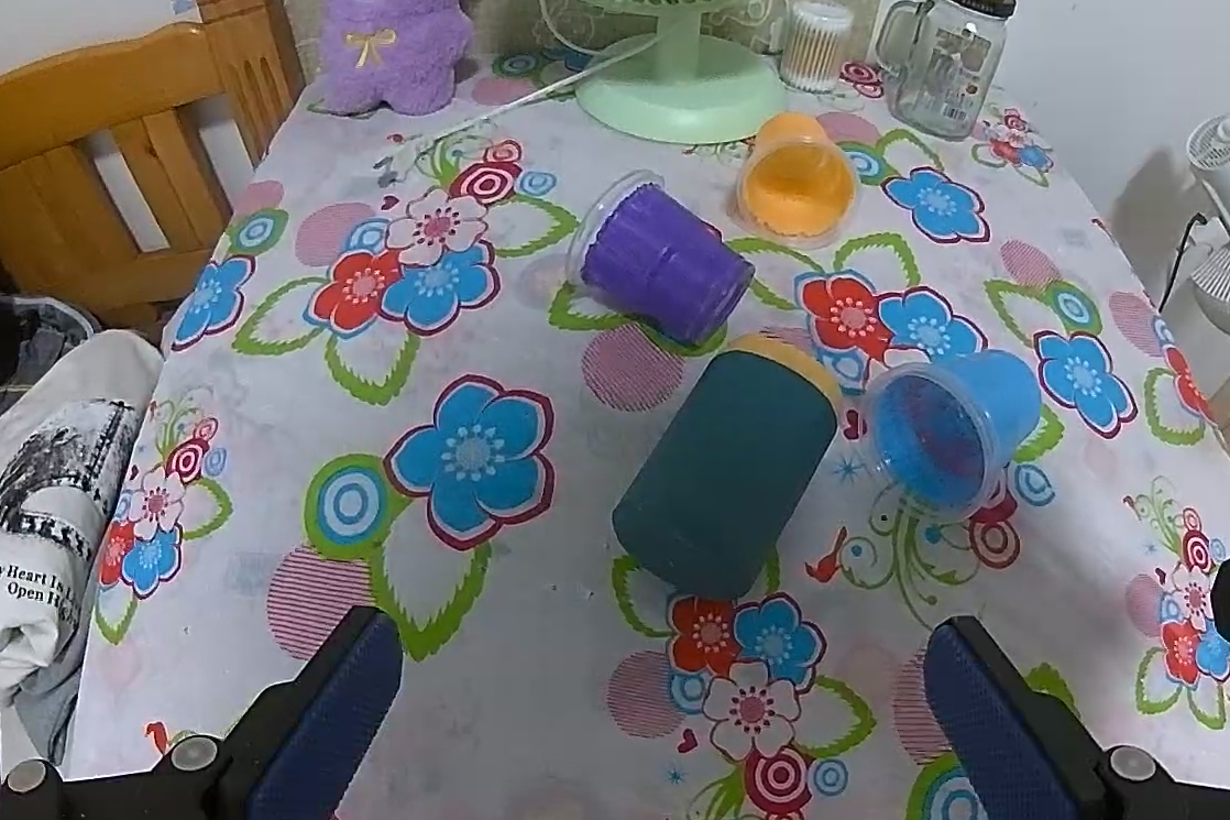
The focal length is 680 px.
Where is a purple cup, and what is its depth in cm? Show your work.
Pixel: (643, 253)
Endpoints: (590, 213), (734, 306)
Size in the image = √((734 − 590)² + (306 − 213)²) = 171 px
True size ≈ 8.9 cm
Depth = focal length × true size / size in the image = 680 × 8.9 / 171 = 35.4 cm
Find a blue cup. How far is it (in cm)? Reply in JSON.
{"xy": [948, 427], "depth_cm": 30.8}
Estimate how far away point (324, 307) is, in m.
0.38
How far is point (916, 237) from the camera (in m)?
0.44
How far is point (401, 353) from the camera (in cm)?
36.3
